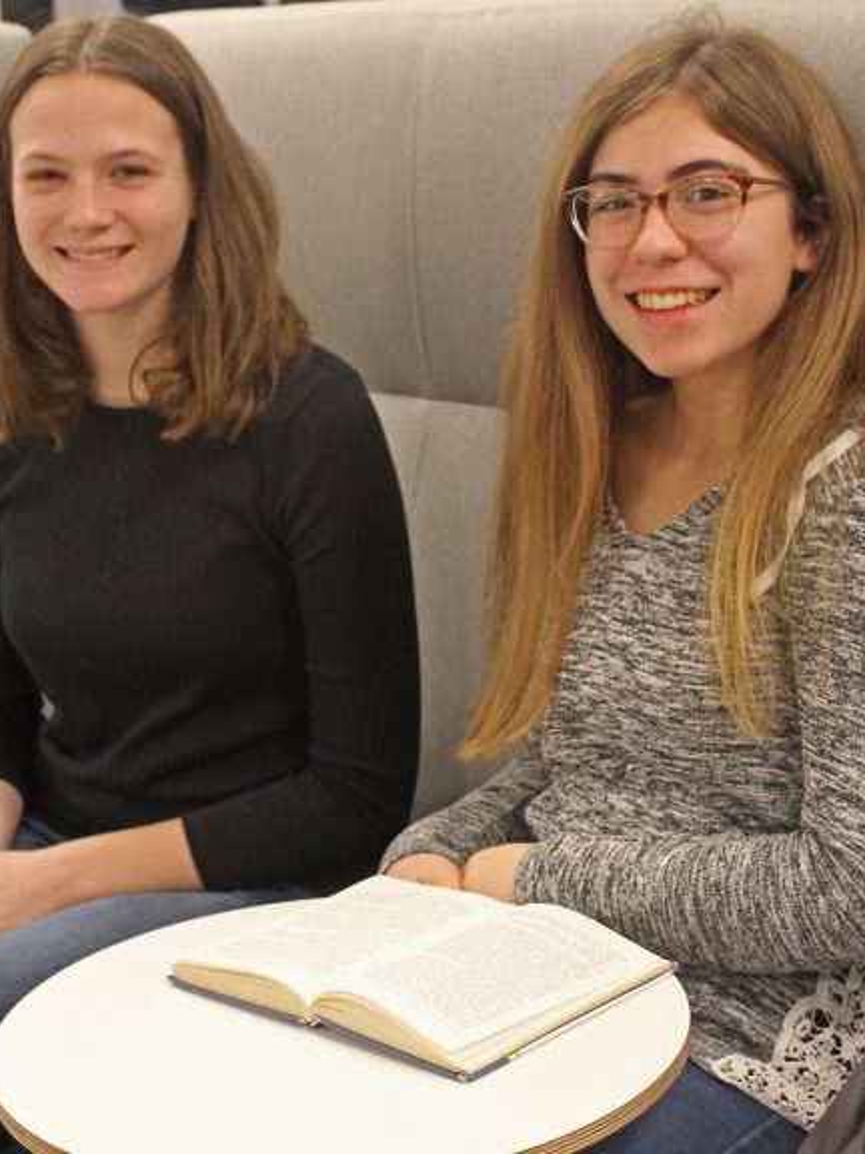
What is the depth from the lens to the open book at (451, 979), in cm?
138.6
